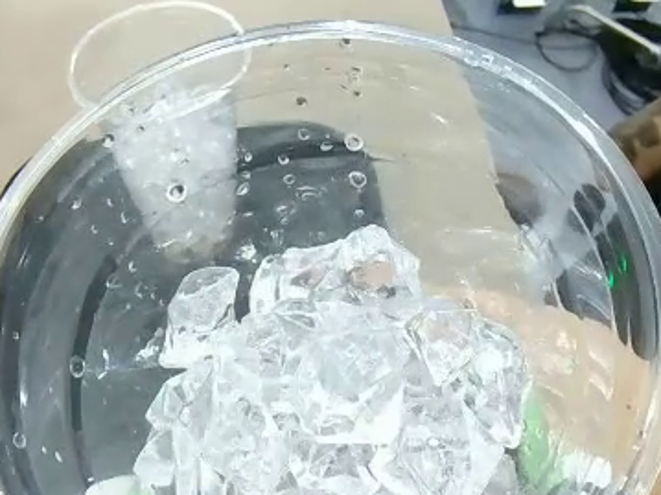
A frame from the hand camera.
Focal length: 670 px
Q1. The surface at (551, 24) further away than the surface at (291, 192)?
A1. Yes

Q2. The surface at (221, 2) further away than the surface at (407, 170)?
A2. Yes

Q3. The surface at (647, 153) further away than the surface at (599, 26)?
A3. No

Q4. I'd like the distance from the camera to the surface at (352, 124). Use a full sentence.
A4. The camera is separated from the surface at (352, 124) by 0.117 metres.

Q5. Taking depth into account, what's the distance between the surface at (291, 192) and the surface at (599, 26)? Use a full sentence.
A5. From the surface at (291, 192) to the surface at (599, 26) it is 2.001 metres.

